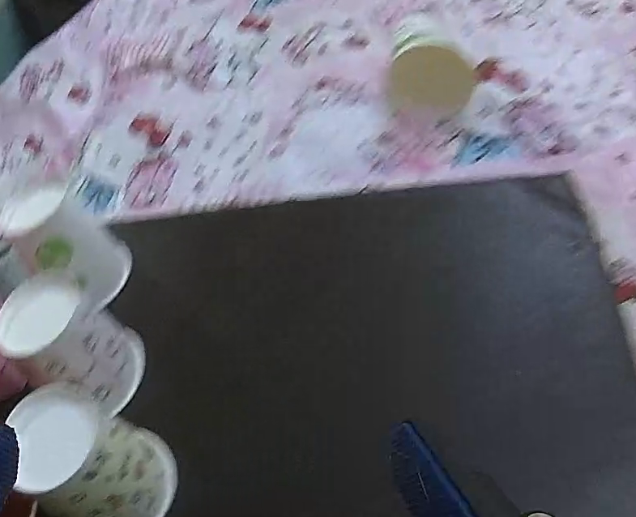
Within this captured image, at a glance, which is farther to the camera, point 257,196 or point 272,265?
point 257,196

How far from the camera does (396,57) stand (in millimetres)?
366

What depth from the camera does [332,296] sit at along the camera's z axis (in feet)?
0.980

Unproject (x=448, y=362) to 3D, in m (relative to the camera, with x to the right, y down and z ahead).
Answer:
(0.072, 0.054, 0.259)

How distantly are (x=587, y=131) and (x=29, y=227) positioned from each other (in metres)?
0.401

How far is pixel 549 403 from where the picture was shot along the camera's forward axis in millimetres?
232

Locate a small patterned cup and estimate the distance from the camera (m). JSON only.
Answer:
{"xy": [102, 476], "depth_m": 0.188}

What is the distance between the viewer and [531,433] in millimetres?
224

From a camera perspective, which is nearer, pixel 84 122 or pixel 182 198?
pixel 182 198

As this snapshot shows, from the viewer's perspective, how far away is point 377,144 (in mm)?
387

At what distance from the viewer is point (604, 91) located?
35.8cm

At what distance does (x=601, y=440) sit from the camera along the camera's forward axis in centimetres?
21.3

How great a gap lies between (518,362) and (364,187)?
0.168 m

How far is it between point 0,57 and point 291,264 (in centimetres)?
52.5

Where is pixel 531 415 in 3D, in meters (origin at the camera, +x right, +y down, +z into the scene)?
(0.112, 0.076, 0.230)

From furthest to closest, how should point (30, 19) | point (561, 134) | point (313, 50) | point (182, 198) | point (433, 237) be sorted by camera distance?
point (30, 19)
point (313, 50)
point (182, 198)
point (561, 134)
point (433, 237)

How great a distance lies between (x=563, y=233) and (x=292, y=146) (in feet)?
0.724

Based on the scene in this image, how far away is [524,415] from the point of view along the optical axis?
0.759 feet

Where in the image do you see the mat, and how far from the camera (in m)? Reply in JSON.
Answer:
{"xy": [345, 314], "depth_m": 0.290}
